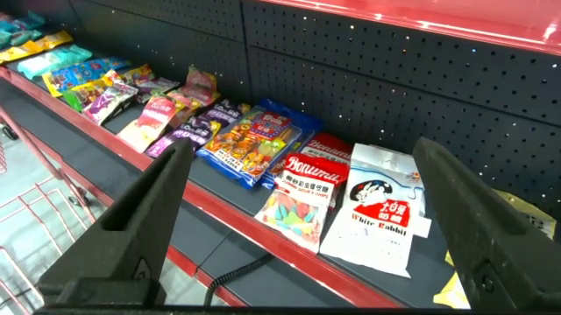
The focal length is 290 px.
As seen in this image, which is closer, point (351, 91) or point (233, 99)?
point (351, 91)

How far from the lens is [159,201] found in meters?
0.093

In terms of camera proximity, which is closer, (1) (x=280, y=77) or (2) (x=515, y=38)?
(2) (x=515, y=38)

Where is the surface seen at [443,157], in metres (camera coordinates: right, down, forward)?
(0.062, 0.000, 0.110)

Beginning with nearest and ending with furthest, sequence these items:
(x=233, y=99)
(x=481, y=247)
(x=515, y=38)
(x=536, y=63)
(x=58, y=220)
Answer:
(x=481, y=247)
(x=515, y=38)
(x=536, y=63)
(x=233, y=99)
(x=58, y=220)

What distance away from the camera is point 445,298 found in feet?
1.355

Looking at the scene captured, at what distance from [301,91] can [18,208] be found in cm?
134.7

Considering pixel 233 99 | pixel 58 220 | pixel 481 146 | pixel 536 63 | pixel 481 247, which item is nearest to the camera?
pixel 481 247

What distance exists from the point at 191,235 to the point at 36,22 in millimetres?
1215

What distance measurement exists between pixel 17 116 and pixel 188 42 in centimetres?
129.0

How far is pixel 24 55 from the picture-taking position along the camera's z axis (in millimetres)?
1082

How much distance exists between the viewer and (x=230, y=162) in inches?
23.20

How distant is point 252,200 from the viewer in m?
0.556

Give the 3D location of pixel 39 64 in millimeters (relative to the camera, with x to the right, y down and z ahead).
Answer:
(-814, -319, 968)

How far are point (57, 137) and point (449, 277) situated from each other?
1628 millimetres

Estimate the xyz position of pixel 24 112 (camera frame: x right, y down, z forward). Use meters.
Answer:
(-1.330, -0.242, 1.492)

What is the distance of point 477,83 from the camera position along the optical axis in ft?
1.539

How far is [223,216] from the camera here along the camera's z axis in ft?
1.852

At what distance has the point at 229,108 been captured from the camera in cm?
76.0

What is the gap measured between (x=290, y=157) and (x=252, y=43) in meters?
0.292

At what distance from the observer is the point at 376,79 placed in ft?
1.823

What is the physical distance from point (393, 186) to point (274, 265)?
50.9 centimetres

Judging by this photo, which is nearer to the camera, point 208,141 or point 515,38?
point 515,38
